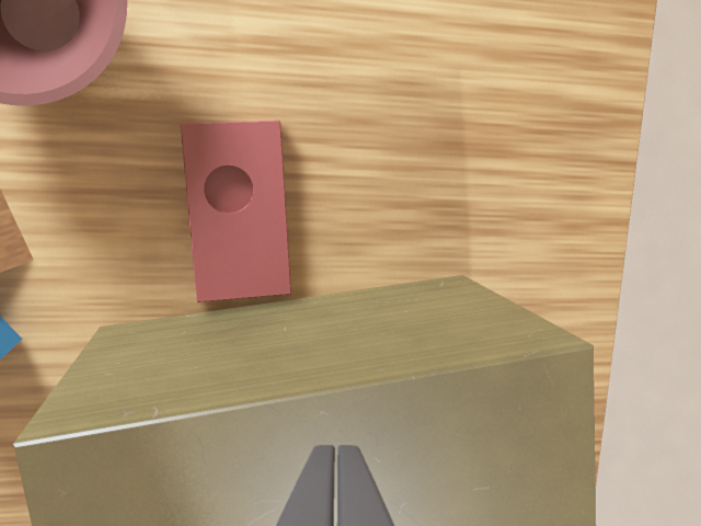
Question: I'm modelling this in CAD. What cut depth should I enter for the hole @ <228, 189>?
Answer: 0.6 cm

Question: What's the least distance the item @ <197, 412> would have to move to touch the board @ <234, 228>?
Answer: 0.5 cm

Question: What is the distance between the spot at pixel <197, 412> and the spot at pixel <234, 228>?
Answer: 12.0 cm

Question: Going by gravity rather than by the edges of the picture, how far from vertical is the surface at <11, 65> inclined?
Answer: 30°

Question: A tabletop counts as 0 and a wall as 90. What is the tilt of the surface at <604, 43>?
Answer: 0°

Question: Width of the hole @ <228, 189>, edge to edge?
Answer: 2.3 cm

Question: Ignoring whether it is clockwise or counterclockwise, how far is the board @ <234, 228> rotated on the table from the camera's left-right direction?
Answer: 88°

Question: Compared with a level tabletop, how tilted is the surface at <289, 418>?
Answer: 0°

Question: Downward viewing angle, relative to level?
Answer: 75°

